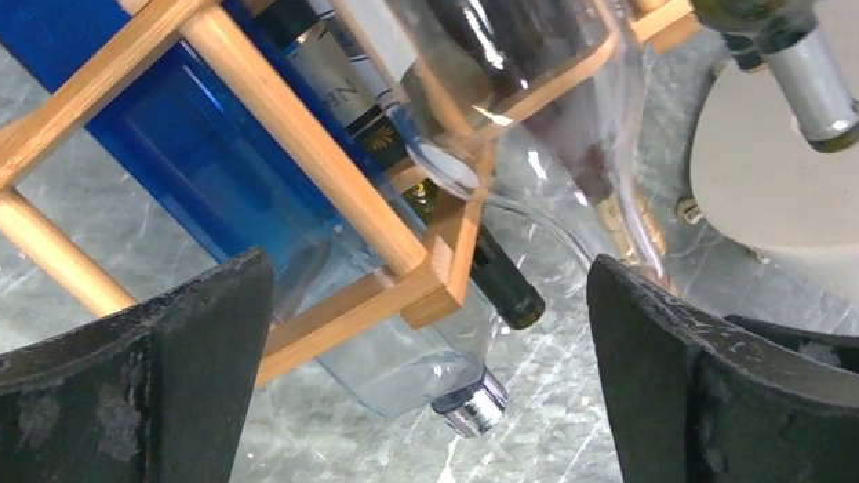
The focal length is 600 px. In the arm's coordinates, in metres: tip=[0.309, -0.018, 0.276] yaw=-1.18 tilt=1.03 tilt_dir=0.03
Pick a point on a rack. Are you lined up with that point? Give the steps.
Rack: pixel (214, 35)
Going straight down, the gripper lands at: (368, 251)
Offset right in the image ≈ -0.047 m
Offset up in the image ≈ 0.058 m
Image right, in the arm's axes = (cos(yaw), sin(yaw)) = (cos(-1.18), sin(-1.18)) = (0.381, -0.925)
Image up, in the arm's axes = (-sin(yaw), cos(yaw)) = (0.925, 0.381)
Move = offset right × image right + offset up × image up = -0.047 × (0.381, -0.925) + 0.058 × (0.925, 0.381) = (0.036, 0.066) m
Target = tip + move = (0.309, -0.018) + (0.036, 0.066) = (0.345, 0.048) m
Distance to move = √(0.036² + 0.066²) = 0.075 m
Lined up (within 0.02 m)? 0.075 ≥ 0.02, so no
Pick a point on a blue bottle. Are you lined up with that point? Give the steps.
Blue bottle: pixel (177, 126)
Going straight down, the gripper lands at: (368, 251)
Offset right in the image ≈ -0.048 m
Offset up in the image ≈ 0.044 m
Image right, in the arm's axes = (cos(yaw), sin(yaw)) = (cos(-1.18), sin(-1.18)) = (0.381, -0.925)
Image up, in the arm's axes = (-sin(yaw), cos(yaw)) = (0.925, 0.381)
Move = offset right × image right + offset up × image up = -0.048 × (0.381, -0.925) + 0.044 × (0.925, 0.381) = (0.022, 0.061) m
Target = tip + move = (0.309, -0.018) + (0.022, 0.061) = (0.331, 0.043) m
Distance to move = √(0.022² + 0.061²) = 0.065 m
Lined up (within 0.02 m)? 0.065 ≥ 0.02, so no
